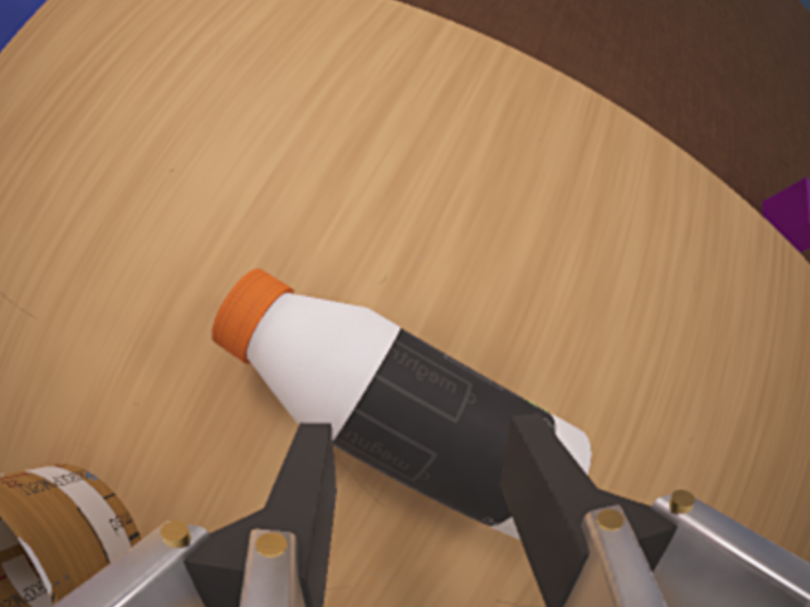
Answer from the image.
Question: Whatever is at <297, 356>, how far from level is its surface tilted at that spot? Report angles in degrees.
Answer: 22

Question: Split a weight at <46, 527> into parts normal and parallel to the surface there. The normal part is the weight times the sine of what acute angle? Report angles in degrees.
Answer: 0

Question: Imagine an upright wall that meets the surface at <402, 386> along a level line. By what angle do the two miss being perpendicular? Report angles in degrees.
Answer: 14

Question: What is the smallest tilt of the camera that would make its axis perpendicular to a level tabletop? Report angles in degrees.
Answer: 12

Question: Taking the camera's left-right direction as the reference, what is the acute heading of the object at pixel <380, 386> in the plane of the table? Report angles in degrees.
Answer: 30

